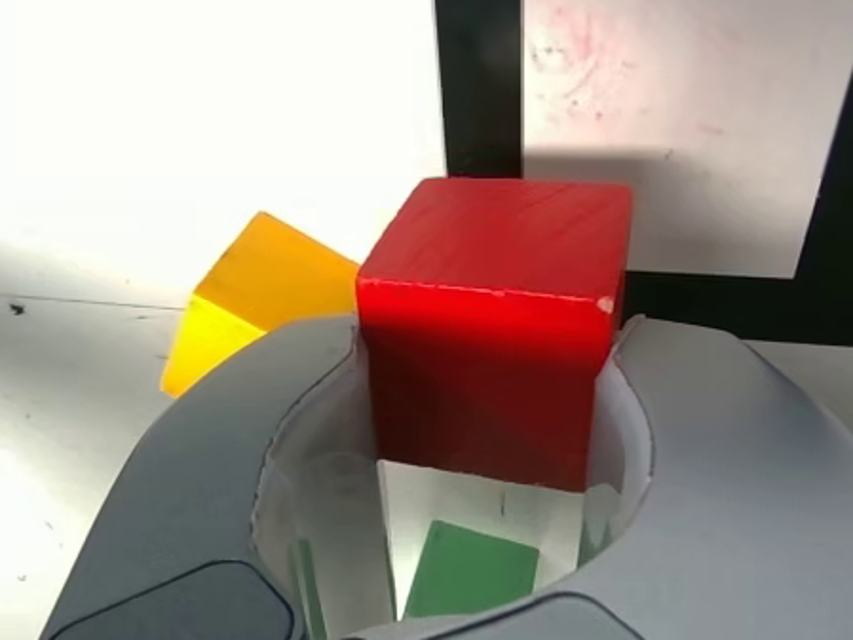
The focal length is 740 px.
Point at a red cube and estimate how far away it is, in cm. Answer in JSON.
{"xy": [489, 287], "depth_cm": 10.4}
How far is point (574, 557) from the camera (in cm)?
25.8
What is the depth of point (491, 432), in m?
0.117
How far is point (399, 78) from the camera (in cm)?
16.4
